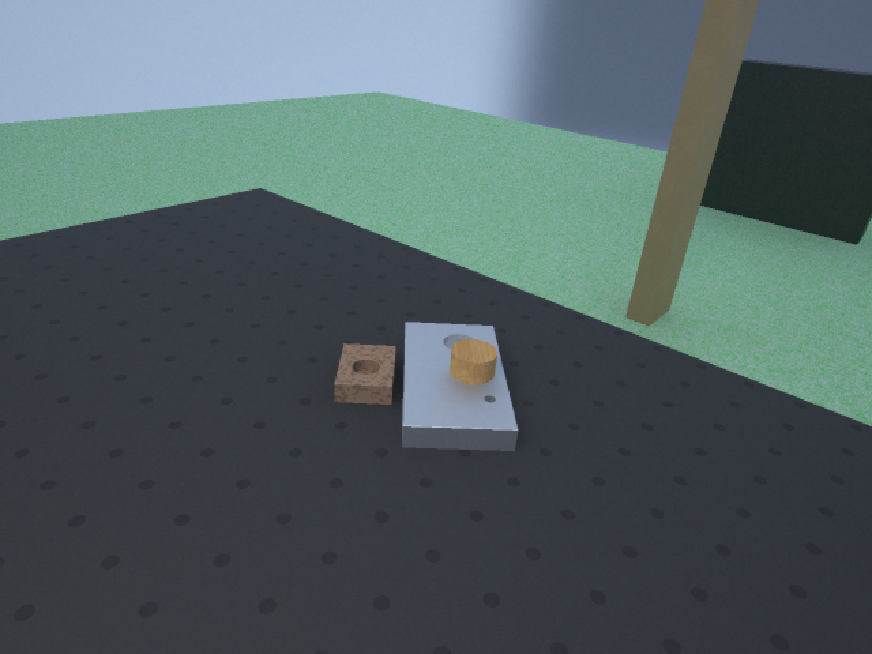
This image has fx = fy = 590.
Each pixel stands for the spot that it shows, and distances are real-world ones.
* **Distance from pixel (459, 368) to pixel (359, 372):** 8.8 centimeters
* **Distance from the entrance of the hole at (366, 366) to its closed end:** 1.0 centimeters
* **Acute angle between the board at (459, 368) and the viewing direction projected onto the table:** 4 degrees
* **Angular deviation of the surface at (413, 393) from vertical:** 90 degrees
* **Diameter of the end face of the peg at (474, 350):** 3.7 centimeters
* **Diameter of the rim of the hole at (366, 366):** 2.3 centimeters
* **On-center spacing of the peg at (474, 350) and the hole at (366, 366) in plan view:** 8.7 centimeters
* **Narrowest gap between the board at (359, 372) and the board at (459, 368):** 0.8 centimeters
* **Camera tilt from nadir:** 61 degrees
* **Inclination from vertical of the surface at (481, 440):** 0 degrees
